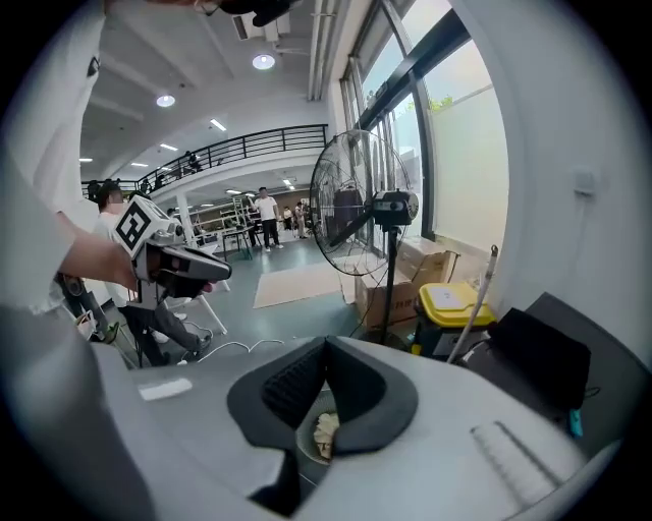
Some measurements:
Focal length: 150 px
### How much more depth does the surface at (227, 156) have than the surface at (226, 324)? Measure in meters.
2.01

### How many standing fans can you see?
One

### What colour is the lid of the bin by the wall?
Yellow

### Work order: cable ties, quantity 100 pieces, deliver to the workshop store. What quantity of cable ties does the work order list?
100 pieces

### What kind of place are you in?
You are in a large indoor hall with tall windows and an upper balcony.

